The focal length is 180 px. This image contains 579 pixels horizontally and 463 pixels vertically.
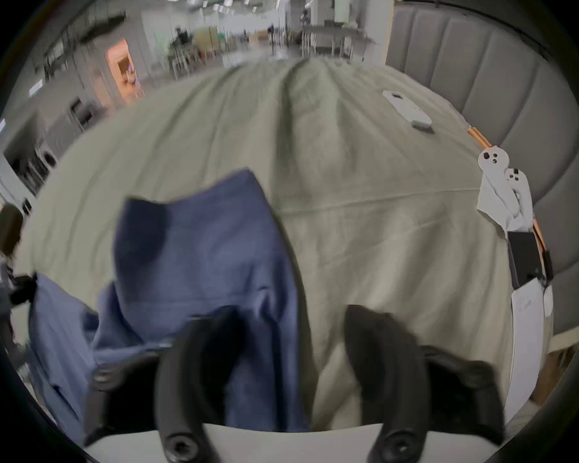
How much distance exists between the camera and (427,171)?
0.154m

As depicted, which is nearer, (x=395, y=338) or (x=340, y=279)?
(x=395, y=338)

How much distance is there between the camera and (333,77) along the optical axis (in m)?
0.273

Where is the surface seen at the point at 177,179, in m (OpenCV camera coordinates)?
(-0.104, -0.048, 0.143)

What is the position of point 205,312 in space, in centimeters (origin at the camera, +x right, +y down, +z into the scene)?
(-5.5, 5.3, 10.4)

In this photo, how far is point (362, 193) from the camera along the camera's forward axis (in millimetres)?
136

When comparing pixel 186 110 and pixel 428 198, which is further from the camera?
pixel 186 110

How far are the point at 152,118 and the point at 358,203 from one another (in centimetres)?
35.4

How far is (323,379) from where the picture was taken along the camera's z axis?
0.080 metres

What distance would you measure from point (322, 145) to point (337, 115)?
7.5cm

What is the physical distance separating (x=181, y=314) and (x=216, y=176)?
0.113m

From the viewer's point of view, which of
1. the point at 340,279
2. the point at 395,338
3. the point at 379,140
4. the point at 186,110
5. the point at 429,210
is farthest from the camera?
the point at 186,110

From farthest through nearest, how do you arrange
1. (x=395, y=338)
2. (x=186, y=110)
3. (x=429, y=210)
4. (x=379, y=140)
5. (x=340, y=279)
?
(x=186, y=110), (x=379, y=140), (x=429, y=210), (x=340, y=279), (x=395, y=338)

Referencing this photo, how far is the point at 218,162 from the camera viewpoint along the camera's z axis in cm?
15.1

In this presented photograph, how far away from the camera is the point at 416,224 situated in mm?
124

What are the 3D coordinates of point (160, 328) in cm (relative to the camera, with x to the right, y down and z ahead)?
(-9.6, 7.1, 9.8)

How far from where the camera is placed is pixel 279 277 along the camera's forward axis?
0.346 feet

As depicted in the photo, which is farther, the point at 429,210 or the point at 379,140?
the point at 379,140

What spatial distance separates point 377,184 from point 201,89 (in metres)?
0.373

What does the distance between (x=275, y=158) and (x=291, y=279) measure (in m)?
0.106

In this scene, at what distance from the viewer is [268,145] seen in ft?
0.528

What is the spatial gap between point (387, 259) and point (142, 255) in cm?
18.5

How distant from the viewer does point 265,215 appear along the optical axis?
12.4cm
